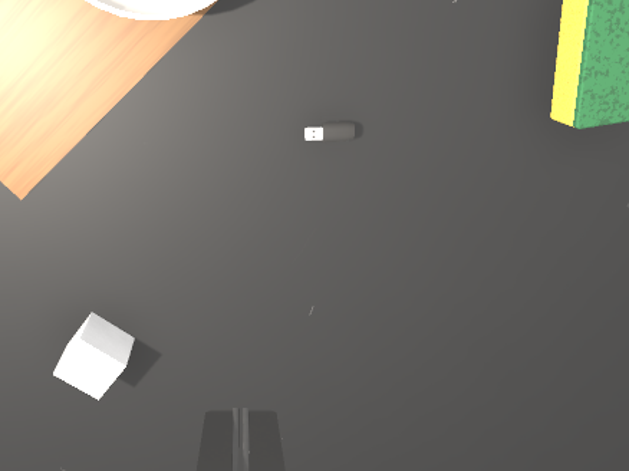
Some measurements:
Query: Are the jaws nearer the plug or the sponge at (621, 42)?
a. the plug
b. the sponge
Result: a
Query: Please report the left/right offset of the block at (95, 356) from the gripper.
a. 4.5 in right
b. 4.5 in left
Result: b
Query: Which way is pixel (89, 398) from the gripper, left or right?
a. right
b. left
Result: b
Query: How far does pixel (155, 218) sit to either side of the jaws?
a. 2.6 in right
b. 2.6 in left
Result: b
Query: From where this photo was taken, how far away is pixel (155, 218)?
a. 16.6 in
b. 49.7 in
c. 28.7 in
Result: a
